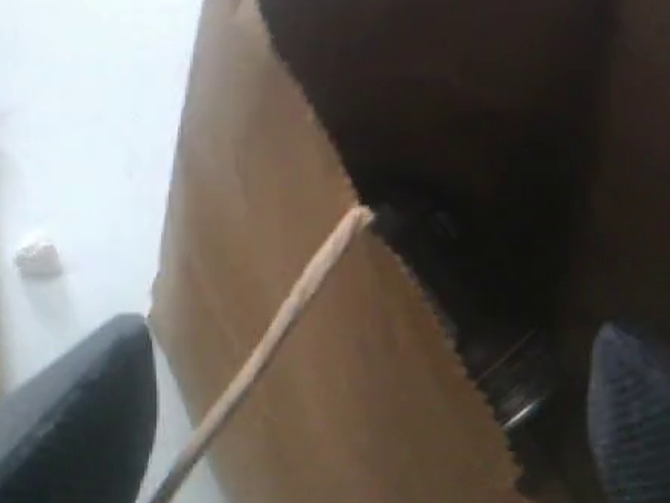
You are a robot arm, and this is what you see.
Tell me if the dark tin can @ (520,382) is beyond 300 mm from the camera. no
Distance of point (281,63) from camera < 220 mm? yes
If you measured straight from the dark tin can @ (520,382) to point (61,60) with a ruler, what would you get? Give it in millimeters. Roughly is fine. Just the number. 400
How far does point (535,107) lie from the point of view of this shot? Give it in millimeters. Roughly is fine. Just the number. 318
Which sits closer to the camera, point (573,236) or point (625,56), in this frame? point (625,56)
